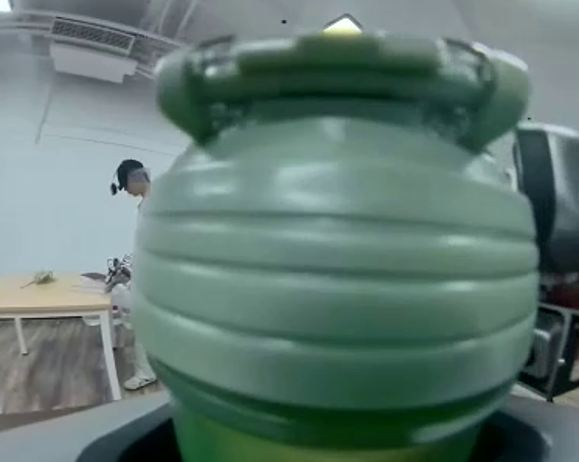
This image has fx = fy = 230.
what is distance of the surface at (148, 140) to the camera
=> From the viewpoint of this photo, the surface at (148, 140) is 288.8 centimeters away.
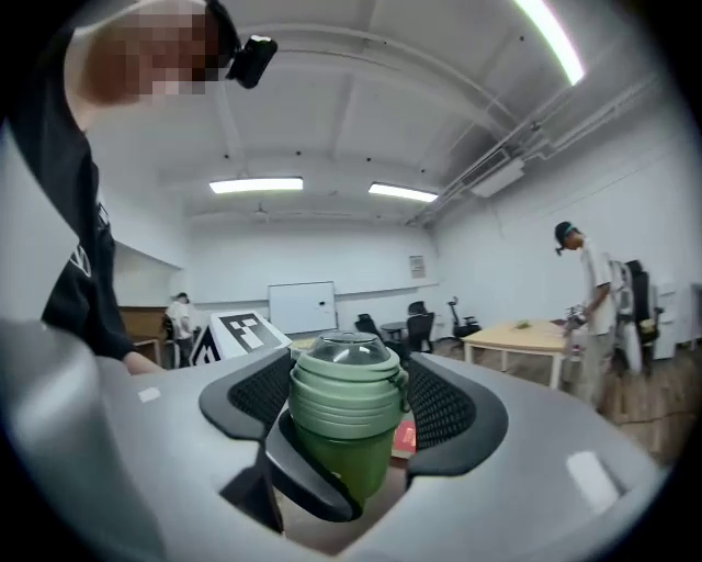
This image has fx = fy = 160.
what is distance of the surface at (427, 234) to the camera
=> From the viewpoint of this photo, the surface at (427, 234) is 425.6 centimeters away.
